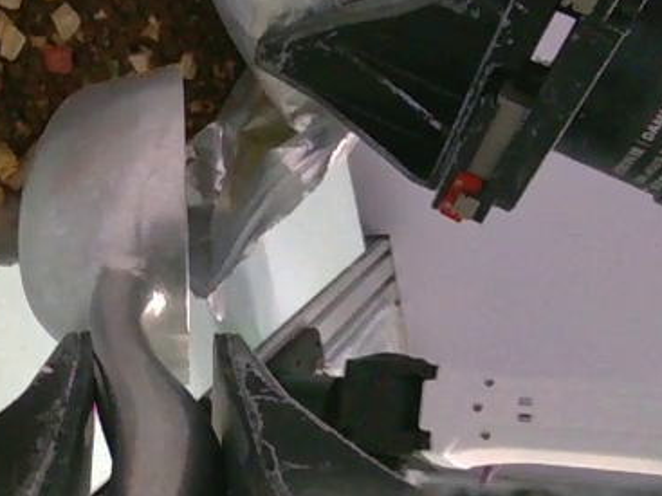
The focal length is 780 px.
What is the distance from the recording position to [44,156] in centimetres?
18.2

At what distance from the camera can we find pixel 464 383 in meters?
0.54

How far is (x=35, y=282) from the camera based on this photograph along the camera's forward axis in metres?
0.17

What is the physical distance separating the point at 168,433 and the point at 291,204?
205mm

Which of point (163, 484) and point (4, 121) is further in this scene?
point (4, 121)

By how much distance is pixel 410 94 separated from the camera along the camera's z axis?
0.25 meters

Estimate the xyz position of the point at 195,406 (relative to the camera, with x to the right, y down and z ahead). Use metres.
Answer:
(-0.022, 0.026, 0.125)

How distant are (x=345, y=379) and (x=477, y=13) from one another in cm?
39.4

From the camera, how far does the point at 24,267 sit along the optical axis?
0.17 m

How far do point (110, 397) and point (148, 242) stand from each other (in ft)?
0.15

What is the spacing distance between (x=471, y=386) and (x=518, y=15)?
365 millimetres

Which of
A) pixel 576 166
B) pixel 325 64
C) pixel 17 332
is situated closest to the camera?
pixel 325 64

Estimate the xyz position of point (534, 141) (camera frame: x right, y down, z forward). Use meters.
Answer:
(0.052, -0.028, 0.221)

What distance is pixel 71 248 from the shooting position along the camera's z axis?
0.17 meters

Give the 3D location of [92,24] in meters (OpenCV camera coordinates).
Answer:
(-0.114, -0.108, 0.360)

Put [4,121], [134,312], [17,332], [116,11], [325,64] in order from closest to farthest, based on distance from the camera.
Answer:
[134,312], [325,64], [4,121], [116,11], [17,332]

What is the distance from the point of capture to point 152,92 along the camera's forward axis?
18.1 cm

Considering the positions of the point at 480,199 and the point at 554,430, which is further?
the point at 554,430

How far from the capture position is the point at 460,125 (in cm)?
23.4

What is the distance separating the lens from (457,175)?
24.1 centimetres

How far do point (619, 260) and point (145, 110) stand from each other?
2.295 ft

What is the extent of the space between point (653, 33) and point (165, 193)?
0.420 ft

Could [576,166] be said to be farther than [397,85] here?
Yes
